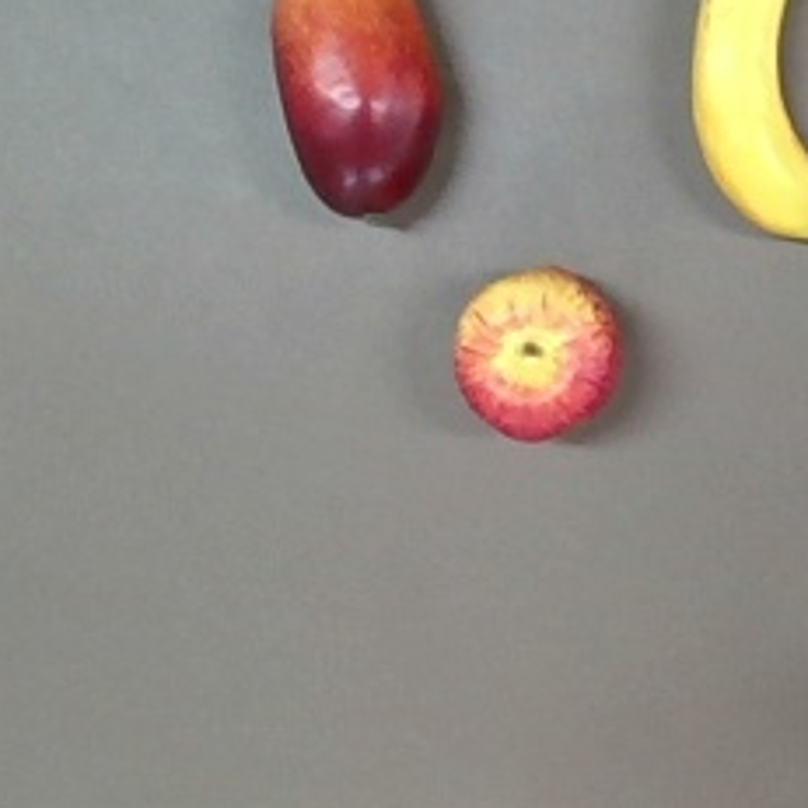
If the robot grabbed at the view's centre and missed the yellow banana, which way should the next attempt move, left or right?

right

Would tapping the yellow banana from the left move it closer to the middle of the image?

no

